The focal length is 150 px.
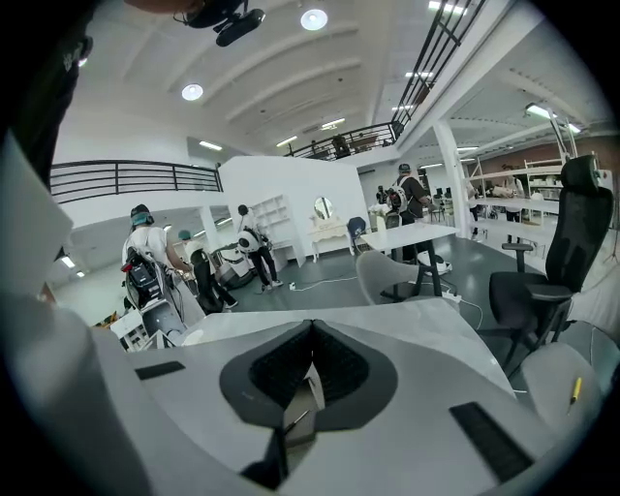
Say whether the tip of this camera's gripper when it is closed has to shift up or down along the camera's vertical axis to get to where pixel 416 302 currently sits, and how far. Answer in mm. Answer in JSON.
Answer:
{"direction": "down", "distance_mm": 128}

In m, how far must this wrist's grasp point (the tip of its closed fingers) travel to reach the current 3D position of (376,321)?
0.394

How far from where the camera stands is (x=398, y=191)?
176.7cm

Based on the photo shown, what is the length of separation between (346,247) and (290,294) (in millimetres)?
2062

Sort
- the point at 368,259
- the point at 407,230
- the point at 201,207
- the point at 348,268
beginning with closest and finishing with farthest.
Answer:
the point at 368,259 → the point at 407,230 → the point at 348,268 → the point at 201,207

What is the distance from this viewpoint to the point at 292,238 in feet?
11.967

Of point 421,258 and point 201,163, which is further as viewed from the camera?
point 201,163

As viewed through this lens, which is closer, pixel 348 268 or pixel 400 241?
pixel 400 241

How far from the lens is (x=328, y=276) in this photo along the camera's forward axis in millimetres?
2648

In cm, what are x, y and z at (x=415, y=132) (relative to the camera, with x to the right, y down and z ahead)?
(249.6, -281.1, 254.5)

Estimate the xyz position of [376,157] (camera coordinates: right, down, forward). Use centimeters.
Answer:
(209.0, -295.6, 410.6)

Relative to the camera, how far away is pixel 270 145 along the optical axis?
22.054 feet

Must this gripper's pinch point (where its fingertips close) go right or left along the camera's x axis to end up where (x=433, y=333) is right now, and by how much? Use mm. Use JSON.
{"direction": "right", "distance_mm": 312}

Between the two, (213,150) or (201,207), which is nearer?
(201,207)

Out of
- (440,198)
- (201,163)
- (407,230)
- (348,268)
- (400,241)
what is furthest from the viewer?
(440,198)

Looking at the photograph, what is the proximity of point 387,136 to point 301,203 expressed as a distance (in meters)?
4.264

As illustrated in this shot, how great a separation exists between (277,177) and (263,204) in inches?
32.22

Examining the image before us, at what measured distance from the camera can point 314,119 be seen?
5.723 m

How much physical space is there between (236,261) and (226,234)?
3.576 meters

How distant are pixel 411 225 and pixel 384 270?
3.019 feet

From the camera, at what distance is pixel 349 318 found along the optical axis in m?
0.451

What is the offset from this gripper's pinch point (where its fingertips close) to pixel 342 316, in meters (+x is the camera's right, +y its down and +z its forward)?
(0.110, 0.185, 0.363)

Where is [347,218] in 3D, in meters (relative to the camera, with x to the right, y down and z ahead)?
(0.853, -0.714, 3.485)

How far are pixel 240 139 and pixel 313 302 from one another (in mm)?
6882

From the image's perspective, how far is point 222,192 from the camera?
13.109 feet

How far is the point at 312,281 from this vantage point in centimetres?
264.4

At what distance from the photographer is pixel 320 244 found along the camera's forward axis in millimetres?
3847
